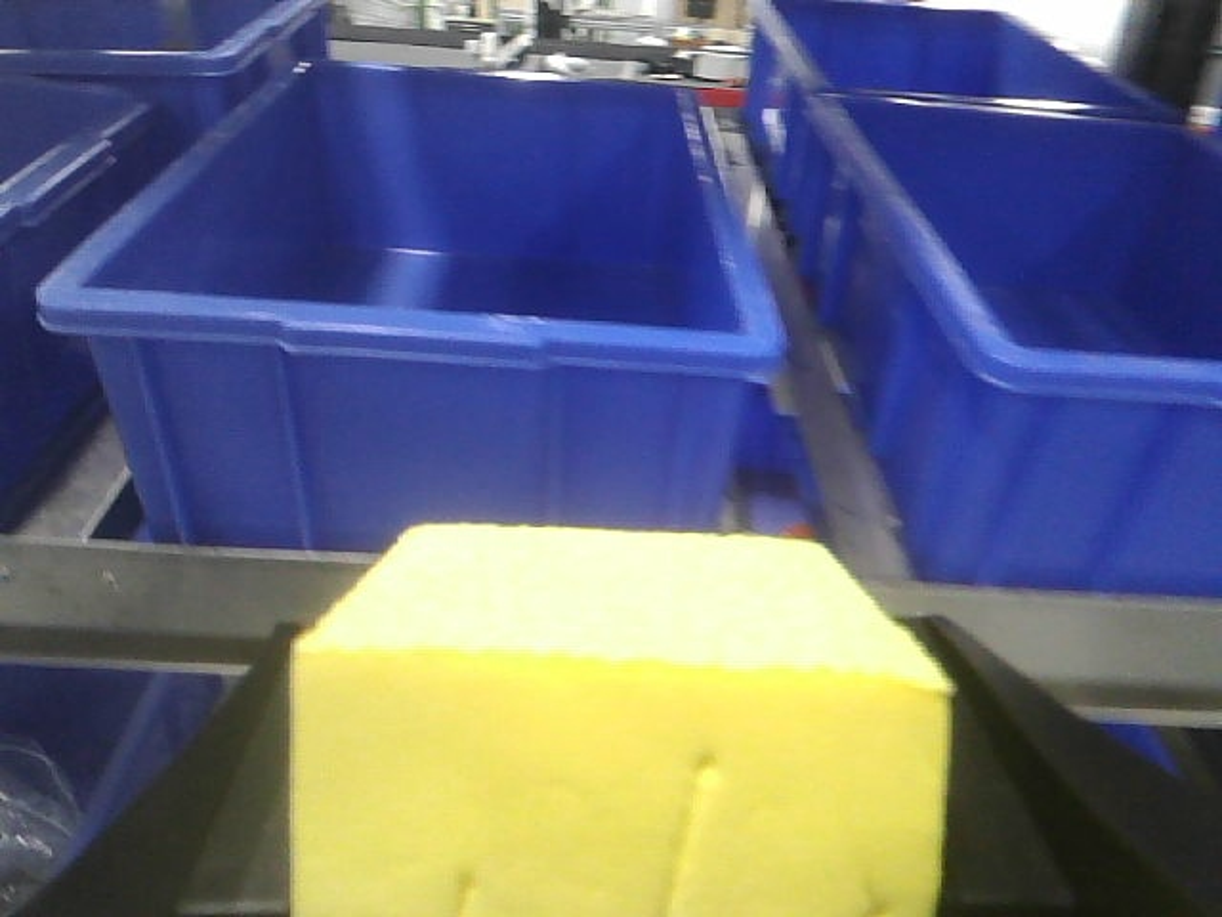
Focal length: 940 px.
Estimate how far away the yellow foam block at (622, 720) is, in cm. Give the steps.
Actual size ≈ 5.4 cm
Edges: (291, 720), (949, 720)
Size in pixels = 949 − 291 = 658 px
Depth = focal length × actual size / size in pixels = 940 × 5.4 / 658 = 7.7 cm
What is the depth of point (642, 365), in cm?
46.2
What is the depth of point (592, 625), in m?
0.081
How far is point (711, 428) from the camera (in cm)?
49.6
